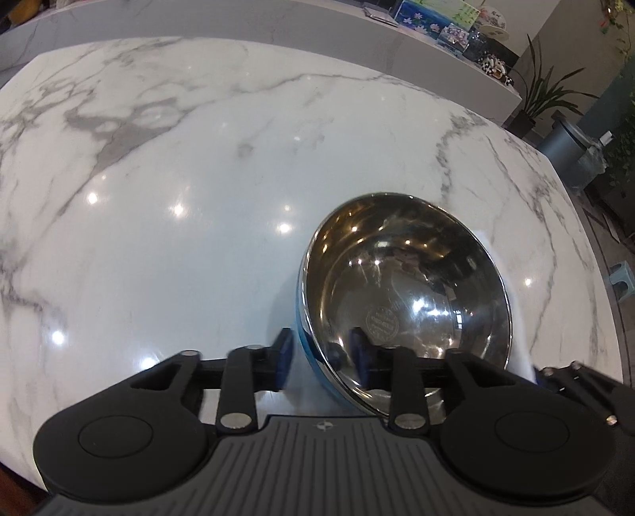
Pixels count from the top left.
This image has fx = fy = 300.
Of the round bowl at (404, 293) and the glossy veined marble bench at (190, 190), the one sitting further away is the glossy veined marble bench.
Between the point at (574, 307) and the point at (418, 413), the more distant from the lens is the point at (574, 307).
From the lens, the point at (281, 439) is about two inches away.
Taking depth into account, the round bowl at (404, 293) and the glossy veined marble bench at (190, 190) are seven inches apart.
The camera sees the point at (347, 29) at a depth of forty inches.
